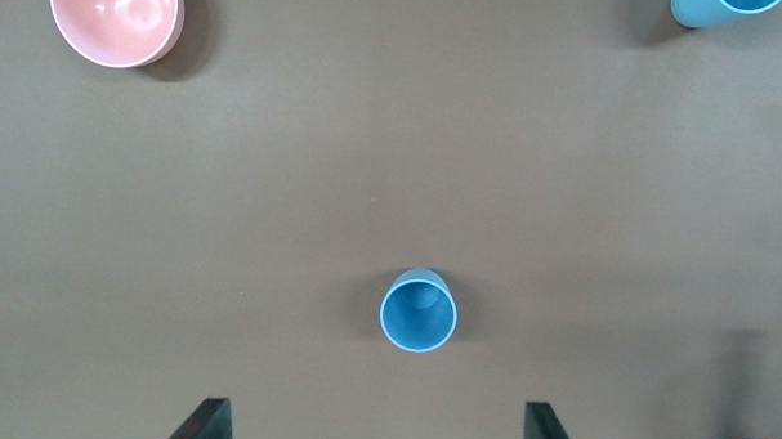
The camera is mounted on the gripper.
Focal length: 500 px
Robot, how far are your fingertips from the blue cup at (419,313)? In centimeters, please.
43.1
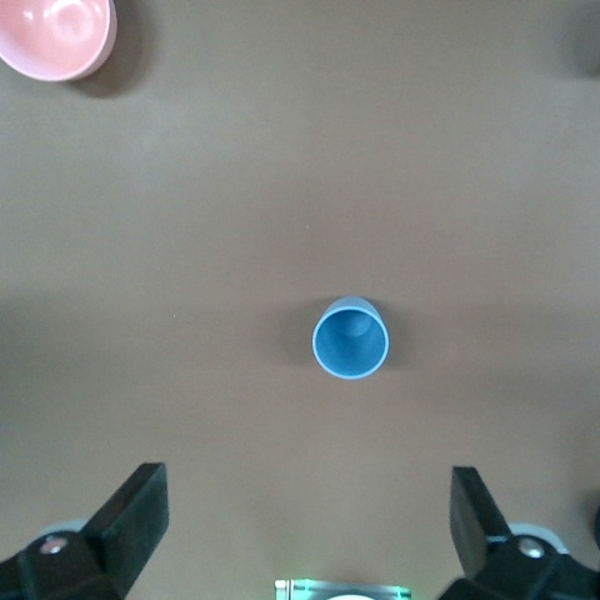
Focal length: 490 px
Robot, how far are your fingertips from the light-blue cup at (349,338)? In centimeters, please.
42.8
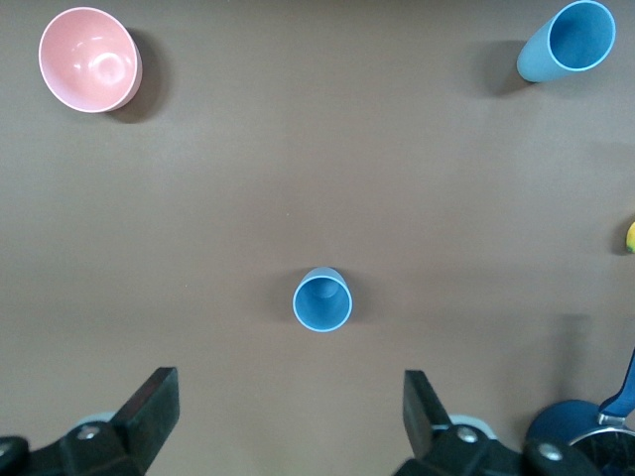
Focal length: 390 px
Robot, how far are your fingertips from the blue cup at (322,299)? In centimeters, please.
43.7
